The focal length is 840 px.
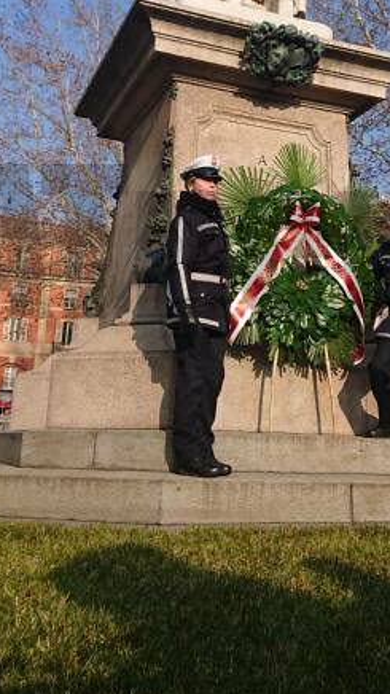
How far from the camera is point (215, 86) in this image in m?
7.24

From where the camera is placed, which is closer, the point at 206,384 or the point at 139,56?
the point at 206,384

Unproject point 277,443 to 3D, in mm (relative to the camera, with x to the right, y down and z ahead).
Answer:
(580, 663, 5940)

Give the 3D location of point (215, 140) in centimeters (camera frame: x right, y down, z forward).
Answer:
(18, -180, 718)

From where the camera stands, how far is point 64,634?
2980mm

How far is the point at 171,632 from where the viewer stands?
3.01 m

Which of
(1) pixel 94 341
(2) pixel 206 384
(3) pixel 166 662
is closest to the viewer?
(3) pixel 166 662

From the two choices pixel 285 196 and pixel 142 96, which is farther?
pixel 142 96

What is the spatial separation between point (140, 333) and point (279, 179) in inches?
70.7

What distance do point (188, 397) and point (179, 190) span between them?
6.77 feet

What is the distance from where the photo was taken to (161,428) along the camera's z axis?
6.17 m

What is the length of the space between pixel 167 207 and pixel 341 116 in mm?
2107

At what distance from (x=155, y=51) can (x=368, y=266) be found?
2.56 m

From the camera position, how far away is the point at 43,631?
304 cm

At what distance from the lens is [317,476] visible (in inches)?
222

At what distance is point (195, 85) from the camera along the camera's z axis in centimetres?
718

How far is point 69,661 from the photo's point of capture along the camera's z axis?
2.72 m

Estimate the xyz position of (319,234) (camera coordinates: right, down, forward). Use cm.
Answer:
(96, -87, 640)

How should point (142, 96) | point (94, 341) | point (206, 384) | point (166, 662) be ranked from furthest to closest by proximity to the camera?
point (142, 96), point (94, 341), point (206, 384), point (166, 662)

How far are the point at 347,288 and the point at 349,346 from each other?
0.45 m

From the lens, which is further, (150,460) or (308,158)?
(308,158)

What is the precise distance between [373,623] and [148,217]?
16.0 ft

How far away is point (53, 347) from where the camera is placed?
194ft
